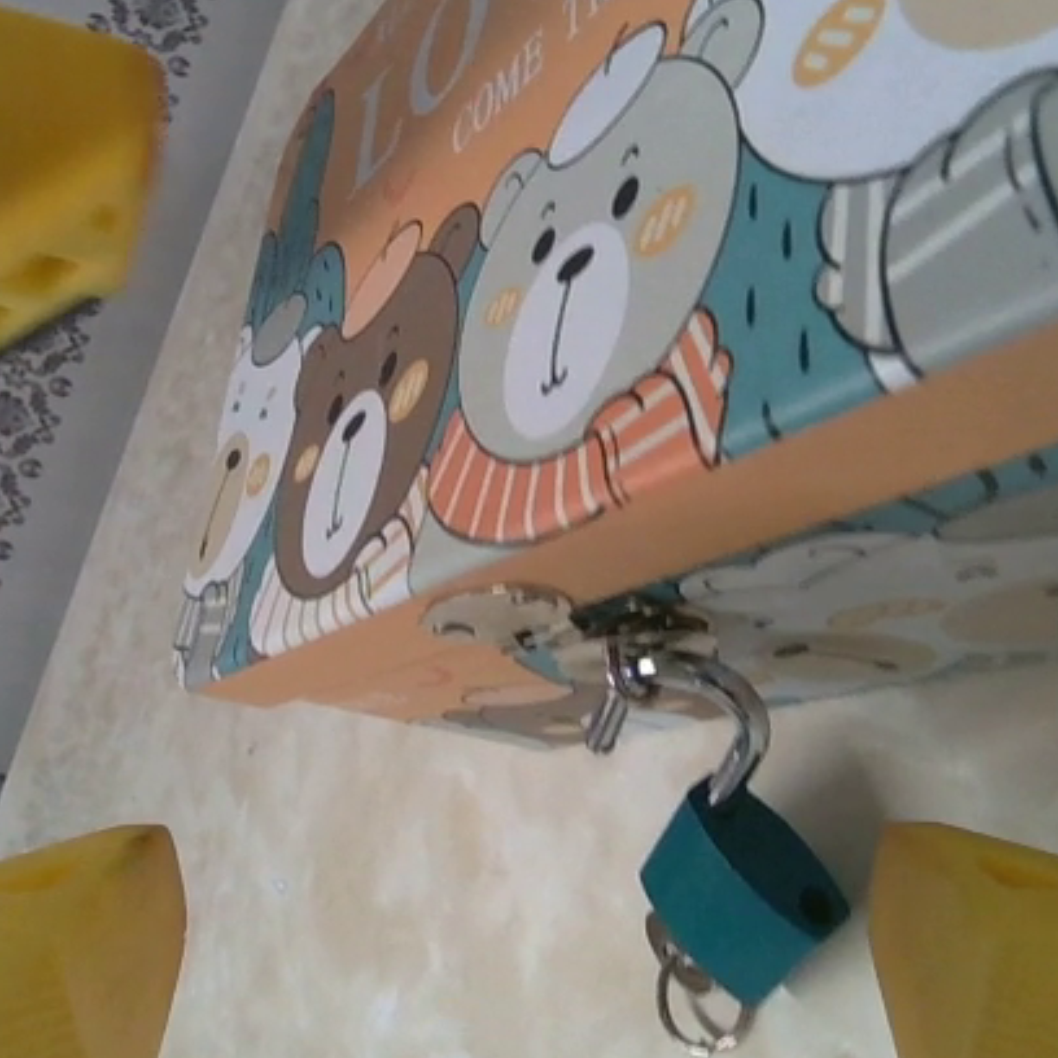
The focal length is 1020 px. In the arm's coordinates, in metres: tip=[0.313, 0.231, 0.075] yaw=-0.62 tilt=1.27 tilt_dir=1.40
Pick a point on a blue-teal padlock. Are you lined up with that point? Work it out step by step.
Blue-teal padlock: at (742, 895)
Where the gripper would land, going straight down: (528, 876)
Offset right in the picture ≈ -0.013 m, ignoring height (the point only appears right of the landing spot because of the viewpoint)
Offset up in the picture ≈ 0.006 m
Picture right, in the arm's axes = (cos(yaw), sin(yaw)) = (cos(-0.62), sin(-0.62)) = (0.814, -0.581)
Picture up, in the arm's axes = (-sin(yaw), cos(yaw)) = (0.581, 0.814)
Move = offset right * picture right + offset up * picture up = -0.013 * (0.814, -0.581) + 0.006 * (0.581, 0.814) = (-0.007, 0.012) m
New position = tip + move = (0.313, 0.231) + (-0.007, 0.012) = (0.306, 0.243) m
Distance to move = sqrt((-0.007)^2 + 0.012^2) = 0.014 m
Lined up (within 0.02 m)? 0.014 < 0.02, so yes
